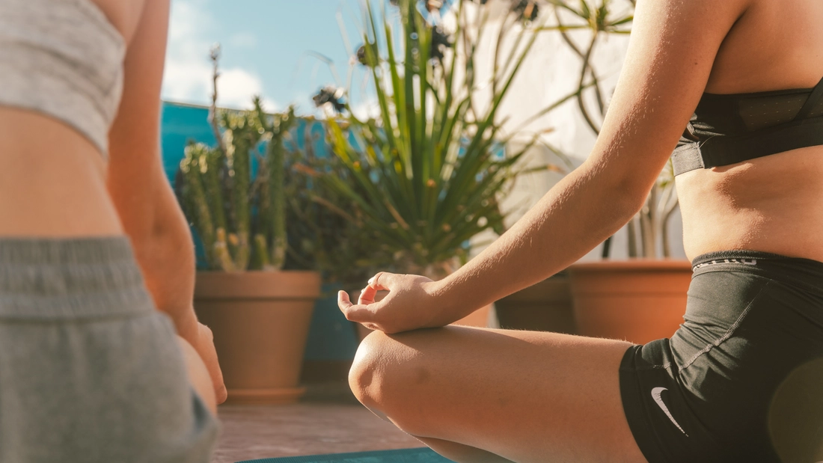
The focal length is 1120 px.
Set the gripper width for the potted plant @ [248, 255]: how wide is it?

0.3 metres

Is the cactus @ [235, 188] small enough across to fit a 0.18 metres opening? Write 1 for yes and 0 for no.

0

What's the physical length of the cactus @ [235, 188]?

0.6 metres

